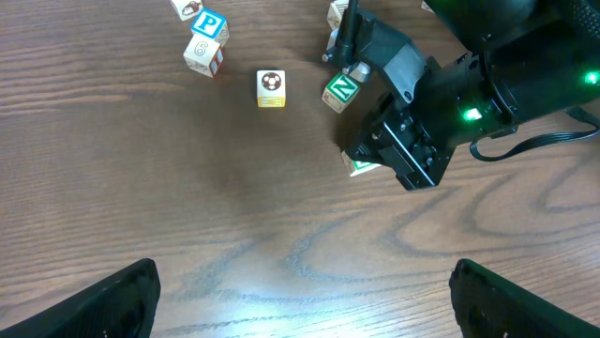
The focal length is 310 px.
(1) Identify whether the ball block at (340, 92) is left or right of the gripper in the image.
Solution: right
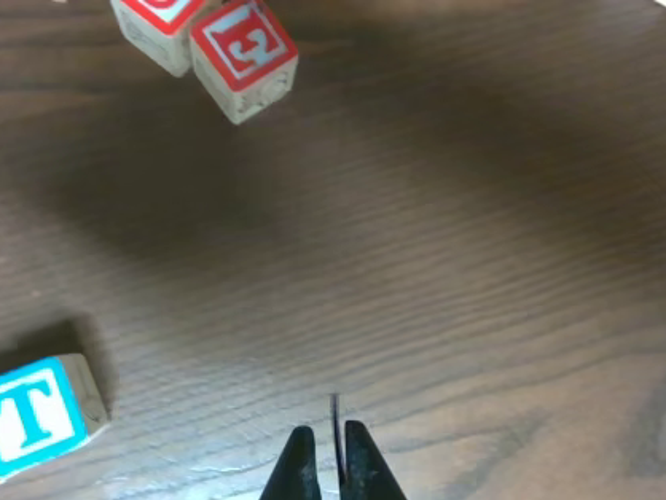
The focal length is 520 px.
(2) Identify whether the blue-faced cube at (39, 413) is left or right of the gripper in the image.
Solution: left
